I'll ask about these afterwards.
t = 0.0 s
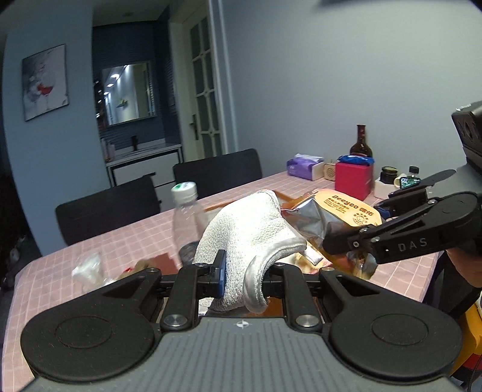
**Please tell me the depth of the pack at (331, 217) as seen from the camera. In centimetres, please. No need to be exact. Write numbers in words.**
nineteen centimetres

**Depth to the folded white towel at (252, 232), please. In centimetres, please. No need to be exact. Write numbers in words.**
fourteen centimetres

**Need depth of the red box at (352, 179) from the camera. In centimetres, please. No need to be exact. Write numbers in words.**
seventy-one centimetres

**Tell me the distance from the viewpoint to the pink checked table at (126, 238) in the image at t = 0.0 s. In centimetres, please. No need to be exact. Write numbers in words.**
sixty-four centimetres

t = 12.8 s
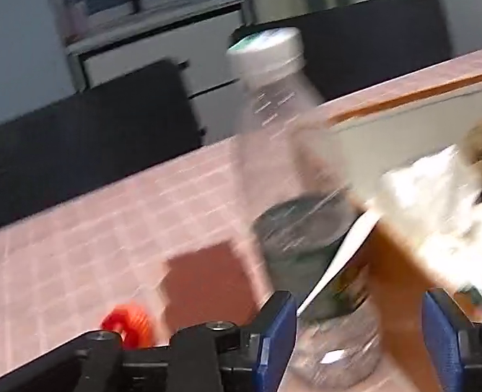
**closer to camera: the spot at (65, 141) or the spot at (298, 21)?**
the spot at (65, 141)

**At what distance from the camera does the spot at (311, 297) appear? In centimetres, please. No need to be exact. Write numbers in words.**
thirty centimetres

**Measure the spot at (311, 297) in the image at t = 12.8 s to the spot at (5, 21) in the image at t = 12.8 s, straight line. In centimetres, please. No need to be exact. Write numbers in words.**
one hundred eighty-six centimetres

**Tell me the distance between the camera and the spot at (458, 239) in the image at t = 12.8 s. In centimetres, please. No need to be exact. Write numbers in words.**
thirty-two centimetres

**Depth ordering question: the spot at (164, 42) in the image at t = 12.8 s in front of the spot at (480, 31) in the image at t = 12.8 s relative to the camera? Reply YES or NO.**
NO

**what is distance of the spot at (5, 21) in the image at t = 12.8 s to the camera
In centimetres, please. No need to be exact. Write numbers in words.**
one hundred seventy-seven centimetres

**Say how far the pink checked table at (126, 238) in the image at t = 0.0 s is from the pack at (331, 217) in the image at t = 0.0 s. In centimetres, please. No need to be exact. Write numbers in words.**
sixty-four centimetres

